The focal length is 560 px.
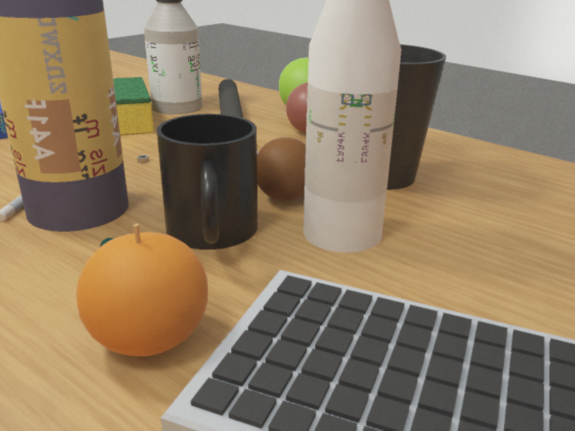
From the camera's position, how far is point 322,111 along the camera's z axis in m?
0.363

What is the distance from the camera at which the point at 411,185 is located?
0.510 meters

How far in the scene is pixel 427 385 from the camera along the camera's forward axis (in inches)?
10.31

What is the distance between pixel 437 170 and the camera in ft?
1.778

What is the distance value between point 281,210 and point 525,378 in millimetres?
241

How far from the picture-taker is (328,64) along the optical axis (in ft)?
1.139

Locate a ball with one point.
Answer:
[282,168]

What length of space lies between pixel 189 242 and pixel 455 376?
21.1cm

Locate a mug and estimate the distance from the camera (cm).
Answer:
[209, 161], 36.7 cm

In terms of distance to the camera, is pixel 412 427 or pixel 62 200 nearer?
pixel 412 427

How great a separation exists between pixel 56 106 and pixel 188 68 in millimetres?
302

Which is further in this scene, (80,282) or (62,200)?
(62,200)

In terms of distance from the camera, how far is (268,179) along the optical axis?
17.66 inches

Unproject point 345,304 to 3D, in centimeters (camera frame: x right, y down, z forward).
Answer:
(3.3, 5.0, 31.8)

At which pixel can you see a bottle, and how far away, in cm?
[173, 59], 65.3 cm

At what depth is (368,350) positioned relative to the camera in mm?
284

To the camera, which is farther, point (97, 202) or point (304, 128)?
point (304, 128)

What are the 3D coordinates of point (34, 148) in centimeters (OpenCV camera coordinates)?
(-17.3, -4.6, 39.5)

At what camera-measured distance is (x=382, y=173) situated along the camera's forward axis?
38.4 cm

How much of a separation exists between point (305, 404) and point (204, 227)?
0.465 ft
